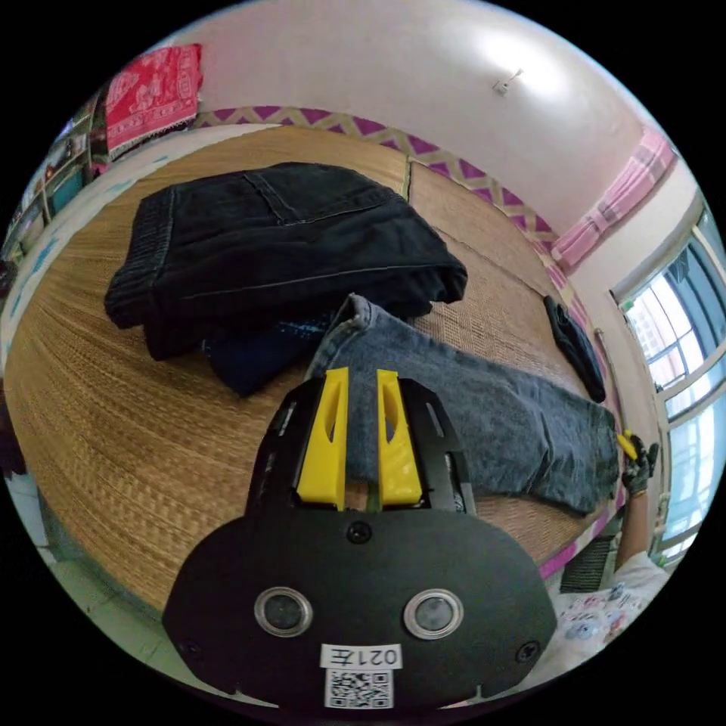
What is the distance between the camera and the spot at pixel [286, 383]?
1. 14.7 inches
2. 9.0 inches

2

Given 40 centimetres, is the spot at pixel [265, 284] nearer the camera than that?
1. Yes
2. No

1

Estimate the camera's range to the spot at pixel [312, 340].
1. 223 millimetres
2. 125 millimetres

1

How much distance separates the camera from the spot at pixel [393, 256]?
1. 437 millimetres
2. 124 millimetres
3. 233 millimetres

3

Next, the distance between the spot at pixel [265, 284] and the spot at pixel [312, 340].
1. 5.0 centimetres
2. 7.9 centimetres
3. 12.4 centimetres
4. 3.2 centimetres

2

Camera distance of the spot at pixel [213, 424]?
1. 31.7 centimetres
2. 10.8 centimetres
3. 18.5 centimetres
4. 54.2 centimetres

3

